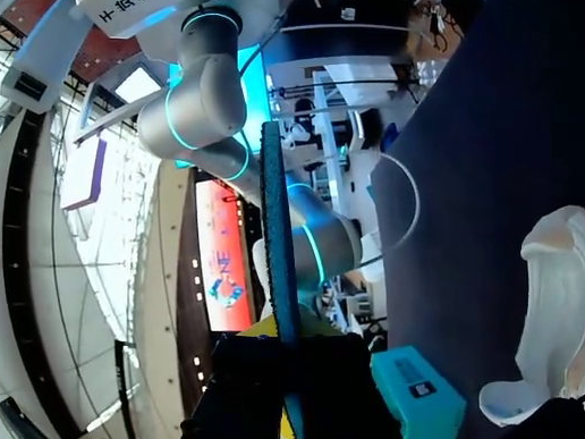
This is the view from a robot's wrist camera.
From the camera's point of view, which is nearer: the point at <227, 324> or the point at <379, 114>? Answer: the point at <379, 114>
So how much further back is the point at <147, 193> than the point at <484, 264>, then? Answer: about 4.73 meters
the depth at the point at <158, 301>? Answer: about 4.94 meters
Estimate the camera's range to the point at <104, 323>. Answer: about 3.61 meters
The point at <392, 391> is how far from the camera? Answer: about 0.41 meters
